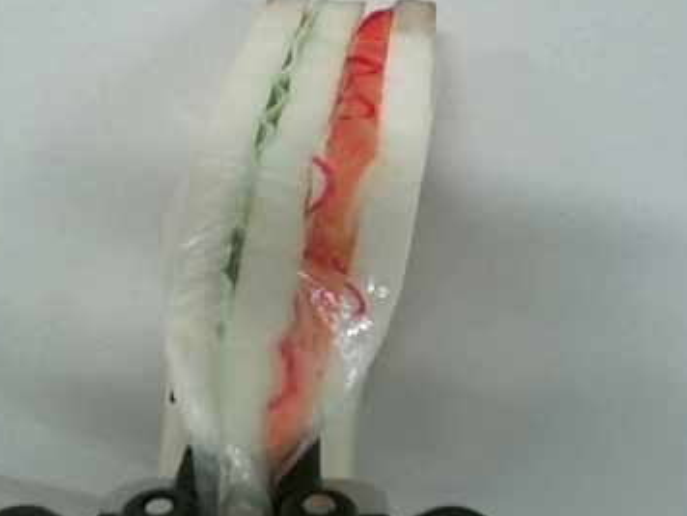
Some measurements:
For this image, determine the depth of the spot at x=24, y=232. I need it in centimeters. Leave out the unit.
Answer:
23.1
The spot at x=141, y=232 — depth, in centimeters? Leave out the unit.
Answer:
23.2
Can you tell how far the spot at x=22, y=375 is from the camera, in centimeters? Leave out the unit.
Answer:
24.5
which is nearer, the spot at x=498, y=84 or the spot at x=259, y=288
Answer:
spot at x=259, y=288
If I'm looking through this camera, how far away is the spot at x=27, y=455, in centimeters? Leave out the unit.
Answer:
25.4
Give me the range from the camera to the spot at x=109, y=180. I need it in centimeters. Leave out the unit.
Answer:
22.7
